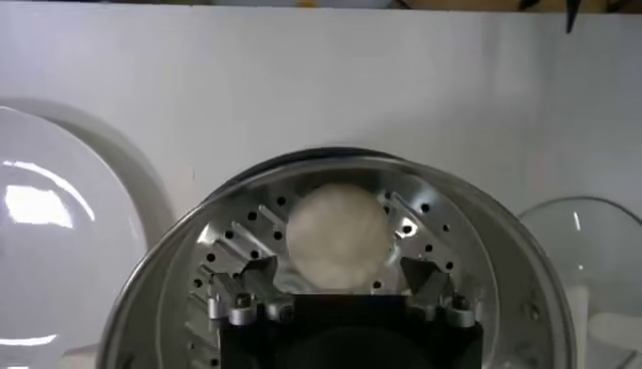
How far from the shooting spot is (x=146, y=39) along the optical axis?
1.165 ft

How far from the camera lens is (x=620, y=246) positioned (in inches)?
18.12

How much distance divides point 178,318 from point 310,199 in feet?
0.461

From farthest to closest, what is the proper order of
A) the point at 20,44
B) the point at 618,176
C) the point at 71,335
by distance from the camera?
the point at 618,176 → the point at 71,335 → the point at 20,44

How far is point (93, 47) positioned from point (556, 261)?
62.2 centimetres

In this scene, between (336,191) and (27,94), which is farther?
(27,94)

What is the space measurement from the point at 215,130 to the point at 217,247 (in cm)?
17.3

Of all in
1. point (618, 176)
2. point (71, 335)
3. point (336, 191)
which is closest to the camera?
point (336, 191)

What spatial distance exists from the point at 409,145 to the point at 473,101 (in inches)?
3.80

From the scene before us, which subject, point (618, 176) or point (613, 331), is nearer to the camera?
point (613, 331)

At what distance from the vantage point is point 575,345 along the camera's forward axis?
0.690 ft

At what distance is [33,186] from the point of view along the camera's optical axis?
14.18 inches

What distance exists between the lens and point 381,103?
1.288 feet

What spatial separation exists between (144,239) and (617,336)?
567 millimetres

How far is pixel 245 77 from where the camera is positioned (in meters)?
0.372

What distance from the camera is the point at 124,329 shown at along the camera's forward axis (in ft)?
0.765

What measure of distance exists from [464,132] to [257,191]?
11.31 inches

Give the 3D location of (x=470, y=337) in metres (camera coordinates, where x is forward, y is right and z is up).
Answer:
(0.141, 0.062, -0.063)

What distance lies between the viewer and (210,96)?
0.371 meters

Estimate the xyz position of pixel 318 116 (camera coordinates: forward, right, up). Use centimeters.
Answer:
(38.7, -0.7, 8.3)

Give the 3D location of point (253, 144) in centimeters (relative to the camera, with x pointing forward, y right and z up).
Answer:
(38.4, -8.3, 5.0)

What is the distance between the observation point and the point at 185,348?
270mm

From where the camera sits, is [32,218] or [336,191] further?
[32,218]
